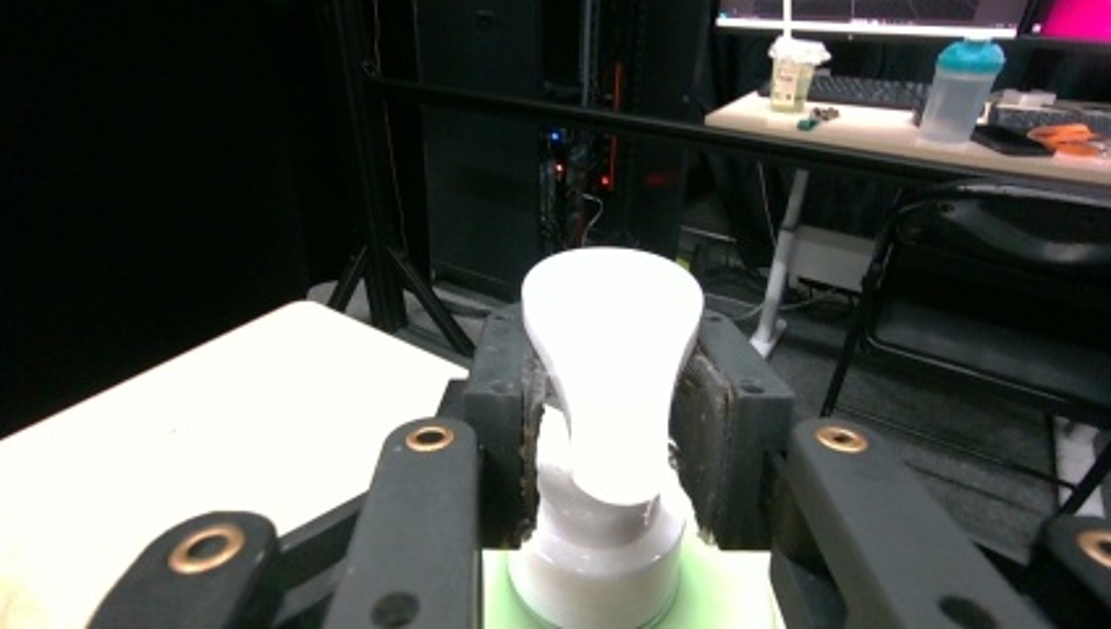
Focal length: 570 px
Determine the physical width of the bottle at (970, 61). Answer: 84 millimetres.
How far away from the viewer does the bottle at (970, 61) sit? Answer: 878 millimetres.
